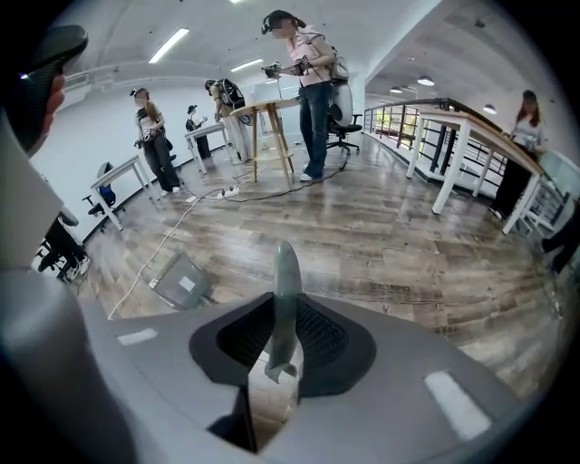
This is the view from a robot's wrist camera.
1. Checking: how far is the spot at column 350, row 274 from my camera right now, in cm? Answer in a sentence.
It's roughly 54.8 centimetres from the lens.
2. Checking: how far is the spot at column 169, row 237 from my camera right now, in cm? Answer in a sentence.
It's roughly 88.2 centimetres from the lens.
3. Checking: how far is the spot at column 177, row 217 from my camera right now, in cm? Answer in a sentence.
It's roughly 110.4 centimetres from the lens.
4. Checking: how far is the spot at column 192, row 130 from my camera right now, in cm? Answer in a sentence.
It's roughly 277.7 centimetres from the lens.
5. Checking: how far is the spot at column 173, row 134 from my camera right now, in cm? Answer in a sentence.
It's roughly 285.2 centimetres from the lens.
